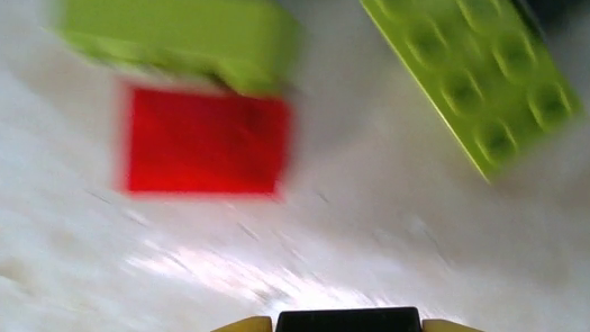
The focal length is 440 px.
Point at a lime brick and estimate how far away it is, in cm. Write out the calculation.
Position in the image: (484, 69)
Edges: (419, 83), (518, 13)
Span in the image = sqrt((518 - 419)^2 + (83 - 13)^2) = 121 px
Actual span: about 3.0 cm
Distance from the camera = focal length * actual span / span in the image = 440 * 3.0 / 121 = 10.9 cm
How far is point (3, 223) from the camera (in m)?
0.170
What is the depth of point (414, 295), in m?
0.148
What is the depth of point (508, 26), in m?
0.113
